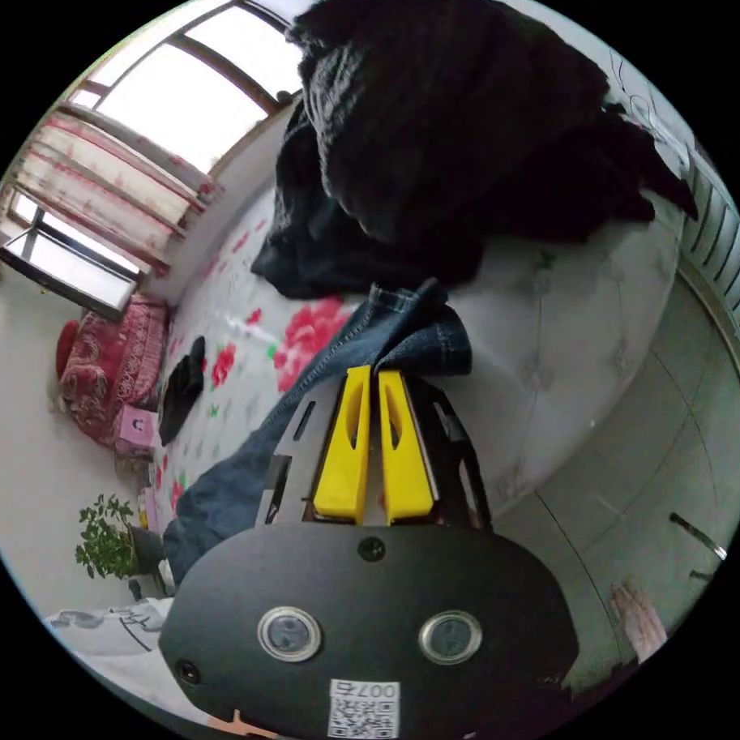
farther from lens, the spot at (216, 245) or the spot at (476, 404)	the spot at (216, 245)
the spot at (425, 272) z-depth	32.9 cm
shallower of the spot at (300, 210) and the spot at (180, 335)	the spot at (300, 210)
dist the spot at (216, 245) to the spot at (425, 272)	205.2 cm
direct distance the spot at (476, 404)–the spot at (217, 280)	143.4 cm
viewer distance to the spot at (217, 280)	109.1 cm
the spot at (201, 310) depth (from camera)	108.0 cm
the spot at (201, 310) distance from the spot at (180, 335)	36.9 cm
